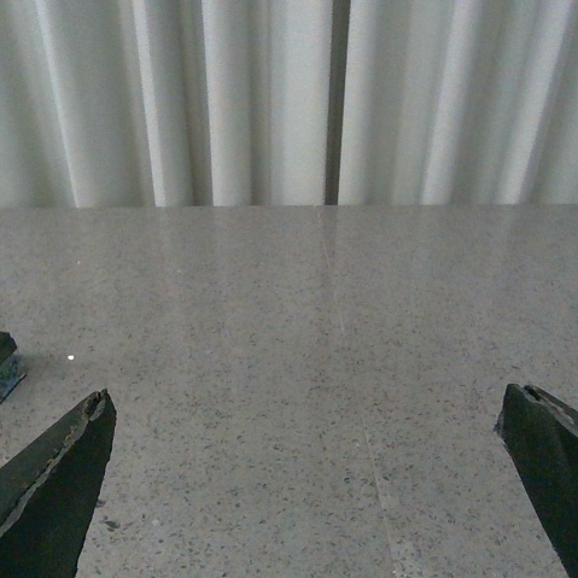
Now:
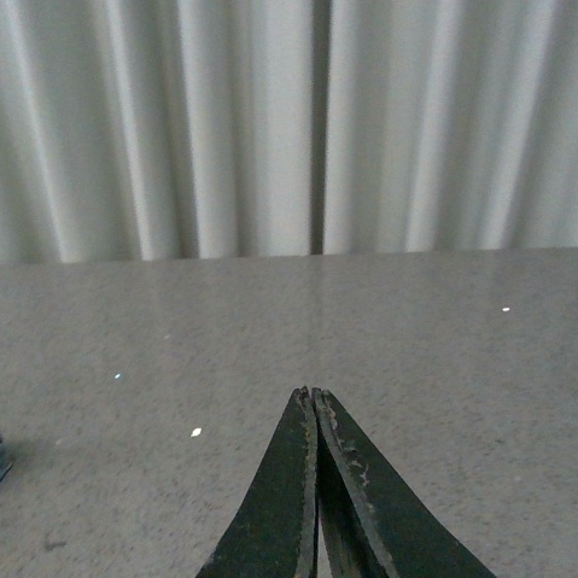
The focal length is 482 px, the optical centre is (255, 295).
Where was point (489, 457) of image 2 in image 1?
[503, 380]
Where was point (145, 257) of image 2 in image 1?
[158, 204]
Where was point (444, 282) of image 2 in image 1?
[460, 231]
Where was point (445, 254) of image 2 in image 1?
[462, 206]
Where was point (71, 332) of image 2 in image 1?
[84, 266]
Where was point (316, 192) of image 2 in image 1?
[332, 142]
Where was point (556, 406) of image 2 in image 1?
[573, 338]
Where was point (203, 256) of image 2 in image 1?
[216, 204]
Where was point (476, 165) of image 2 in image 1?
[496, 117]
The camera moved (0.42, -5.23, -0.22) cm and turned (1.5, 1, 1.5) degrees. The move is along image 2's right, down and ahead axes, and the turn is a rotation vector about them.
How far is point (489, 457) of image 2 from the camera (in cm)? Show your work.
Match in image 1: (503, 380)
Lens distortion: small
With the camera's turn undone = (503, 380) rotated by (-1.5, -1, -1.5) degrees = (496, 386)
Disparity in y = 386 − 457 = -71 px
Pixels from centre = 386 − 295 = 91 px
Depth = (focal length × move down − pixels from centre × move ahead) / disparity = (482 × (-5.23) − 91 × (-0.22)) / (-71) = (-2520.86 − (-20.02)) / (-71) = -2500.84 / (-71) = 35.2 cm
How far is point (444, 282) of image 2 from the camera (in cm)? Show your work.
Match in image 1: (460, 231)
Lens distortion: small
With the camera's turn undone = (460, 231) rotated by (-1.5, -1, -1.5) degrees = (448, 239)
Disparity in y = 239 − 282 = -43 px
Pixels from centre = 239 − 295 = -56 px
Depth = (focal length × move down − pixels from centre × move ahead) / disparity = (482 × (-5.23) − (-56) × (-0.22)) / (-43) = (-2520.86 − 12.32) / (-43) = -2533.18 / (-43) = 58.9 cm
